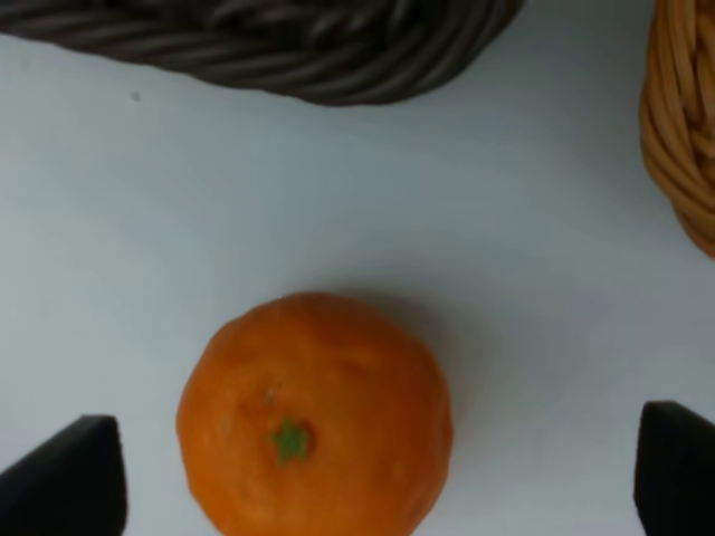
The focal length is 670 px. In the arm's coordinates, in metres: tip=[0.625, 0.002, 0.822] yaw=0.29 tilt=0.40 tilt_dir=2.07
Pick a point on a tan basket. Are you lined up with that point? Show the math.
Tan basket: pixel (678, 92)
Where the gripper would land: (390, 395)
Gap right in the picture: about 0.062 m
Gap up in the picture: about 0.068 m
Picture right, in the arm's axes = (cos(yaw), sin(yaw)) = (cos(0.29), sin(0.29)) = (0.958, 0.286)
Picture up, in the arm's axes = (-sin(yaw), cos(yaw)) = (-0.286, 0.958)
Move = gap right * picture right + gap up * picture up = 0.062 * (0.958, 0.286) + 0.068 * (-0.286, 0.958) = (0.040, 0.083) m
Goal = tip + move = (0.625, 0.002) + (0.040, 0.083) = (0.665, 0.085) m
Distance to move = sqrt(0.040^2 + 0.083^2) = 0.092 m
Lined up (within 0.02 m)? 0.092 >= 0.02, so no
